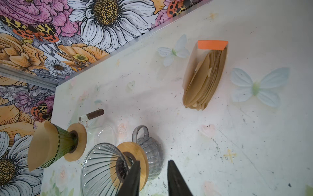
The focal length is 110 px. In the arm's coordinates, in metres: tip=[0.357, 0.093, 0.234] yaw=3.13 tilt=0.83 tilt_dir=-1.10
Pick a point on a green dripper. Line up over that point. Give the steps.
Green dripper: pixel (67, 141)
Where the gripper would land: (190, 143)
Gap right in the picture ~ -0.280 m
Gap up in the picture ~ 0.008 m
Picture right, in the arm's axes = (cos(yaw), sin(yaw)) = (cos(3.13), sin(3.13)) = (-1.000, 0.012)
Picture up, in the arm's axes = (-sin(yaw), cos(yaw)) = (-0.012, -1.000)
Move = gap right * picture right + gap up * picture up = -0.280 * (-1.000, 0.012) + 0.008 * (-0.012, -1.000) = (0.280, -0.011) m
Target = tip + move = (0.357, 0.093) + (0.280, -0.011) = (0.637, 0.082) m
Distance to move = sqrt(0.280**2 + (-0.011)**2) = 0.280 m
Lined up before moving (within 0.02 m)? 0.280 >= 0.02, so no
